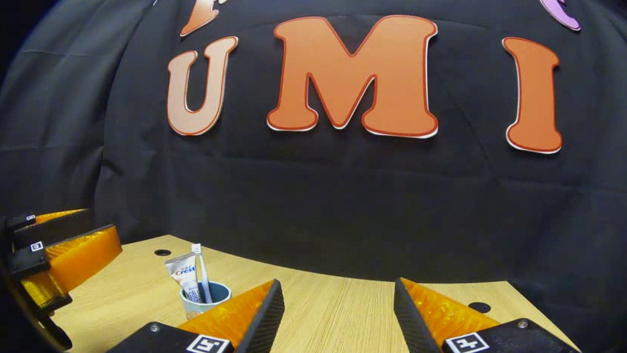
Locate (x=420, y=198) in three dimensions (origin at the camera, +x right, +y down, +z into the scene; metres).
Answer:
(0.197, 0.046, 0.417)

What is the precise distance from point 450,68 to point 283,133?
361 millimetres

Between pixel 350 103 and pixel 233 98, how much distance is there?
275mm

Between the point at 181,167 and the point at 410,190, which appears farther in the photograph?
the point at 181,167

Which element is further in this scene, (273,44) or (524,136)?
(273,44)

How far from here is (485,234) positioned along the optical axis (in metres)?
0.378

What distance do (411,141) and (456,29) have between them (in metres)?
0.291

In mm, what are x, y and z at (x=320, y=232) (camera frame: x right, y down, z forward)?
(14, 135, 501)

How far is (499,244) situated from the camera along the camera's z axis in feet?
1.210

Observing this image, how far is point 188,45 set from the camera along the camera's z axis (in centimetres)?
54.5

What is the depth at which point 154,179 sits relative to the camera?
0.664 metres

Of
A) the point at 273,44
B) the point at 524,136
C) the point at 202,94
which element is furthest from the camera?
the point at 202,94

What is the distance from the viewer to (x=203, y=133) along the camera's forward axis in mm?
563

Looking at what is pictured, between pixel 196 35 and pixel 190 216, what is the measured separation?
0.597m

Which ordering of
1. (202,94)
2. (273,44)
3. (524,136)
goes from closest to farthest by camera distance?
1. (524,136)
2. (273,44)
3. (202,94)

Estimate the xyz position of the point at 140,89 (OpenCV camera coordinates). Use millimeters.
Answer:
(-608, -341, 626)

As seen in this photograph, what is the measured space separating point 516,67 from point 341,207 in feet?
1.647

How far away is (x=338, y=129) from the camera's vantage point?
0.449 meters

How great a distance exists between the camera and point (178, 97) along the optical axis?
1.884ft

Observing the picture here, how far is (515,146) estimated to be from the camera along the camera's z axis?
33.6cm

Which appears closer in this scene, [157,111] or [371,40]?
[371,40]

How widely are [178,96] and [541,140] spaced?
884 millimetres

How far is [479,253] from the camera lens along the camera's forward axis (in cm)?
38.8
